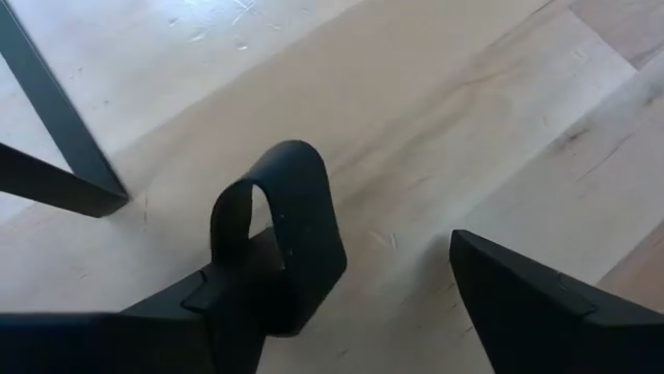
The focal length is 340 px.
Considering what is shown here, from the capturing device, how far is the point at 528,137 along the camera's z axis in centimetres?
11.7

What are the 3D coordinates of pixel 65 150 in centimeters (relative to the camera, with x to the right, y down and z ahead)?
(-8.9, -1.3, 11.1)

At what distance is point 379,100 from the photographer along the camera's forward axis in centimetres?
11.9

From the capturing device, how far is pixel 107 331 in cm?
3.6

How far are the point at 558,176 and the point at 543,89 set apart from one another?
3.3 centimetres

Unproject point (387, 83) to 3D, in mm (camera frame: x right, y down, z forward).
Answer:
(19, -38, 121)

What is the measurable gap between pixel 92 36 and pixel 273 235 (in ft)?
0.336

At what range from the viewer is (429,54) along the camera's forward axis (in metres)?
0.125

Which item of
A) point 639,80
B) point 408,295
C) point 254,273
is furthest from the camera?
point 639,80

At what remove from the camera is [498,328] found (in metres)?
0.080

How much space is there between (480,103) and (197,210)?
0.343ft

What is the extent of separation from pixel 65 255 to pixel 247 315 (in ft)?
0.228

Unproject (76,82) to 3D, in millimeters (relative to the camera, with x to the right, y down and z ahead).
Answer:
(-92, -38, 118)

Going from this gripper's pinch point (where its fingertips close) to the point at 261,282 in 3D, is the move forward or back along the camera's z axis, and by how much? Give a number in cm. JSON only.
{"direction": "back", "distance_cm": 2.4}

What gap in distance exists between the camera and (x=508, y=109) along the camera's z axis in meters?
0.120

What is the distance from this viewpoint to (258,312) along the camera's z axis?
8.5 centimetres

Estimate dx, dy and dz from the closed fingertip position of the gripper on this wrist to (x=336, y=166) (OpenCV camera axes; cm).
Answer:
(-0.9, -2.7, 0.3)

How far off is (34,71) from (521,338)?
0.171 metres

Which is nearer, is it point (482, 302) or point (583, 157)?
point (482, 302)

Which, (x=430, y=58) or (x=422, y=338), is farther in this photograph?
(x=430, y=58)

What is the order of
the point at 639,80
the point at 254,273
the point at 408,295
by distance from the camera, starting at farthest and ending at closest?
the point at 639,80 → the point at 408,295 → the point at 254,273

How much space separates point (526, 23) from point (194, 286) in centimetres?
14.7

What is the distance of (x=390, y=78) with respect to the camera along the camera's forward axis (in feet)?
0.399

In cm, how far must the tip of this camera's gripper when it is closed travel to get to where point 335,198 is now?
1.9

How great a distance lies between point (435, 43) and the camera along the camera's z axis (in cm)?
12.6

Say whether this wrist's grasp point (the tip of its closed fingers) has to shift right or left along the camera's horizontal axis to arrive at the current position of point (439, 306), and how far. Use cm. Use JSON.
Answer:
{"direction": "right", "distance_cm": 2.2}
